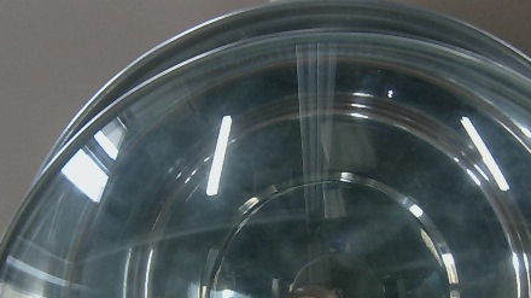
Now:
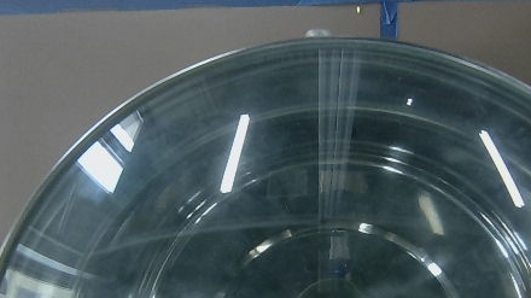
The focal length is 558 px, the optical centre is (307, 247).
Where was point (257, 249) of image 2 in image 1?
[246, 205]
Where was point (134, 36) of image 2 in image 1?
[113, 5]
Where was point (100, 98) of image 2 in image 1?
[85, 69]
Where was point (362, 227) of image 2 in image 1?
[348, 176]
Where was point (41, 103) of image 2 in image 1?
[28, 78]
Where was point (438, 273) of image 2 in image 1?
[425, 216]
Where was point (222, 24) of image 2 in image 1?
out of view
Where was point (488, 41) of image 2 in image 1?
out of view
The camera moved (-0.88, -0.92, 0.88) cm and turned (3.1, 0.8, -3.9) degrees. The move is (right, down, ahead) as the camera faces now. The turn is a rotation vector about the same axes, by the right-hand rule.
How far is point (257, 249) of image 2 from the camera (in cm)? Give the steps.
Same point in image 1: (246, 205)
Lens distortion: small
Without the rotation = (246, 205) rotated by (-3.1, -0.8, 3.9) degrees = (240, 231)
Disparity in y = 231 - 249 = -18 px
Pixels from centre = 231 - 247 = -16 px
Depth = (focal length · move down - pixels from centre · move ahead) / disparity = (558 · (-0.92) - (-16) · 0.88) / (-18) = (-513.36 - (-14.08)) / (-18) = -499.28 / (-18) = 27.7 cm
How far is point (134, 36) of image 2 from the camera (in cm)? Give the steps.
Same point in image 1: (113, 5)
Lens distortion: small
Without the rotation = (113, 5) rotated by (-3.1, -0.8, 3.9) degrees = (124, 26)
Disparity in x = 124 - 134 = -10 px
Pixels from centre = 124 - 307 = -183 px
Depth = (focal length · move right - pixels from centre · move ahead) / disparity = (558 · (-0.88) - (-183) · 0.88) / (-10) = (-491.04 - (-161.04)) / (-10) = -330 / (-10) = 33.0 cm
